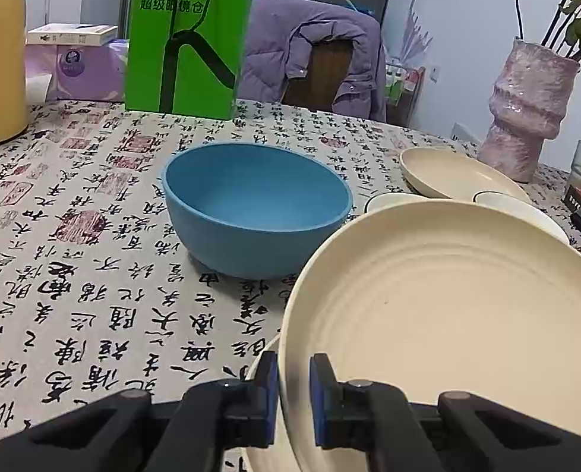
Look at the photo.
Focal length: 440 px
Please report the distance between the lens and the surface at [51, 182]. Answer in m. Approximately 0.423 m.
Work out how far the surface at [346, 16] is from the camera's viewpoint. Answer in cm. 122.2 cm, roughly.
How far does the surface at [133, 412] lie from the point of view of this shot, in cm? The depth is 8.2 cm.
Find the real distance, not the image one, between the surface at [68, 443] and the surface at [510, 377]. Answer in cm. That's roughly 18.7 cm.
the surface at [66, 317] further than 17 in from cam nope
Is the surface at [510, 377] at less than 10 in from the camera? yep
